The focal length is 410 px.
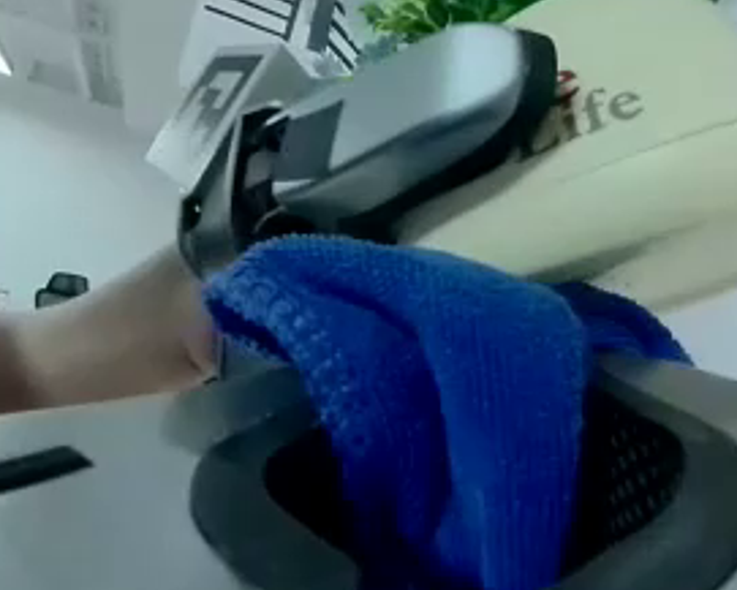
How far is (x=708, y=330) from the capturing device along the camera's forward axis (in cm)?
399.5

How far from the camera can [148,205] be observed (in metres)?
3.851

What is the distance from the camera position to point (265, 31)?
2.896 metres

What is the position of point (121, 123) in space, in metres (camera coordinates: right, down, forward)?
(-2.458, -1.431, 3.646)

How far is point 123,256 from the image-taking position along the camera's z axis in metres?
3.794

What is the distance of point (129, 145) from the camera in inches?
146.06

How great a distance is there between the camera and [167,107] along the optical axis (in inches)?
119.72

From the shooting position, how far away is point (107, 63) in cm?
305.6

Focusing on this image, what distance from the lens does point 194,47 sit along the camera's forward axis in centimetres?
262.9

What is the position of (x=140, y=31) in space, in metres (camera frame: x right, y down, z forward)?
(-1.402, -1.348, 1.989)

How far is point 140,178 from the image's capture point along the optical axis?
3787 mm
